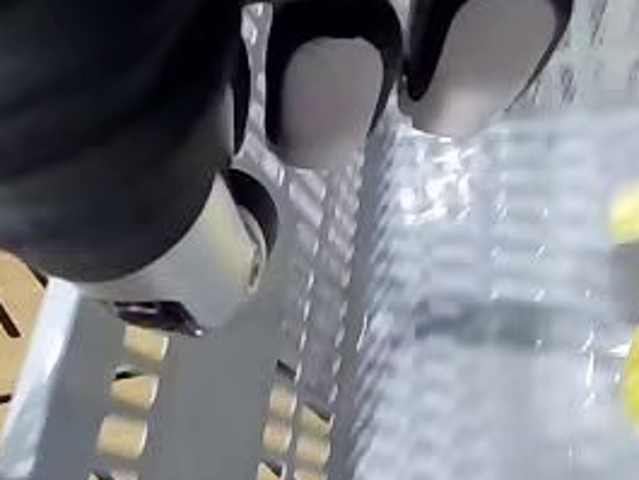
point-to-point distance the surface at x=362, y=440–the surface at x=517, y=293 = 8.8 cm
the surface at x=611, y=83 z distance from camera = 31.7 cm
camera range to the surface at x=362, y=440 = 32.3 cm
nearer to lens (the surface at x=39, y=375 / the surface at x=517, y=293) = The surface at x=39, y=375
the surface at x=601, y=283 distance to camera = 31.6 cm
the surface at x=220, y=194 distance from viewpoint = 9.2 cm
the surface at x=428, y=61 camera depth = 10.3 cm
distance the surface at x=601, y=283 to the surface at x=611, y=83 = 8.0 cm
